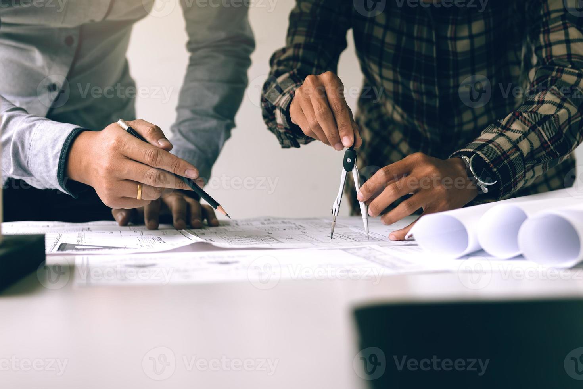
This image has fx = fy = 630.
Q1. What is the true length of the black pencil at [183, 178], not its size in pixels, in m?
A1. 0.154 meters

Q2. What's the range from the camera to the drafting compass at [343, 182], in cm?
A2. 69.0 centimeters

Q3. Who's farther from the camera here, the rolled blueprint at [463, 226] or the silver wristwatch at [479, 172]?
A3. The silver wristwatch

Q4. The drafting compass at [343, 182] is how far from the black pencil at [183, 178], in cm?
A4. 17.1 centimeters

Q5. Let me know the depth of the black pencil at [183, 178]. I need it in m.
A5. 0.663 meters

